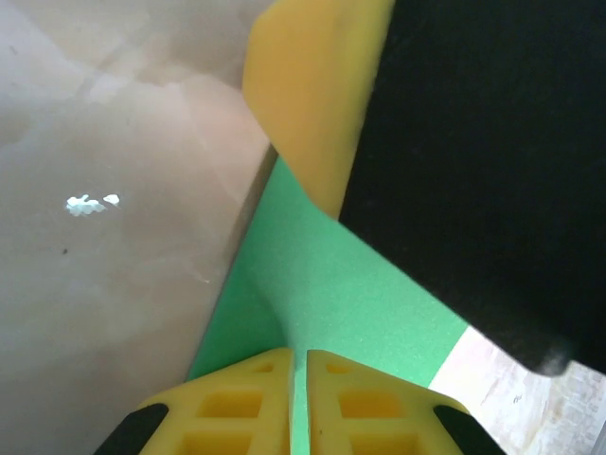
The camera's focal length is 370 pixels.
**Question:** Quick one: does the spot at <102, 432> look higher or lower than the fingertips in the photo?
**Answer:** lower

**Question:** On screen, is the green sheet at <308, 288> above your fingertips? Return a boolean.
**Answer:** true

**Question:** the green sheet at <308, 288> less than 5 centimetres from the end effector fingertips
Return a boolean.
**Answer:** true

